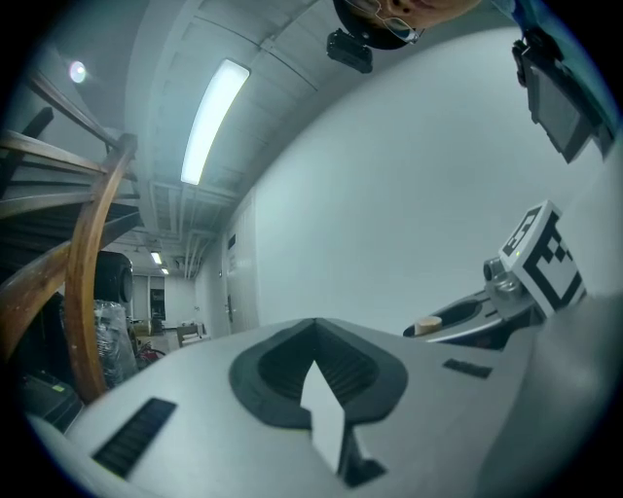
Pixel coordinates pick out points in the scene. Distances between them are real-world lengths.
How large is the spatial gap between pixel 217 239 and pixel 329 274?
6.942 ft

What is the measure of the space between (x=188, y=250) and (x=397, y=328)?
10.641 ft

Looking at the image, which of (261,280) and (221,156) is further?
(221,156)

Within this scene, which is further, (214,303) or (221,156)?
(214,303)

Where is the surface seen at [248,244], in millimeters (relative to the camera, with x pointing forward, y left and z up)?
(1136, 517, 25)

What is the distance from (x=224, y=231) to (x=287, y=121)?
148.1 centimetres

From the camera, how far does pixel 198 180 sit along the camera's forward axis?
1039mm

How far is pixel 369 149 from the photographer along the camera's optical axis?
502 millimetres

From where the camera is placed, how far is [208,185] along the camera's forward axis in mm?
1222

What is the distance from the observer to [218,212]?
5.847 ft

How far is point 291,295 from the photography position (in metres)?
0.72

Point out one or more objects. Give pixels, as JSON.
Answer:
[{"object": "tan cap", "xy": [427, 324]}]

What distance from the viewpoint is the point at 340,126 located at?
2.008ft

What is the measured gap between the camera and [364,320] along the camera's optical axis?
0.45 metres

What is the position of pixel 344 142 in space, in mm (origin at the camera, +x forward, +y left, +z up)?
(590, -148, 491)

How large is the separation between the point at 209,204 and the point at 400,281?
210.3 centimetres

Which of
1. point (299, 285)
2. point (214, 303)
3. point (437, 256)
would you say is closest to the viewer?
point (437, 256)

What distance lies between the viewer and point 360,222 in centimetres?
50.7
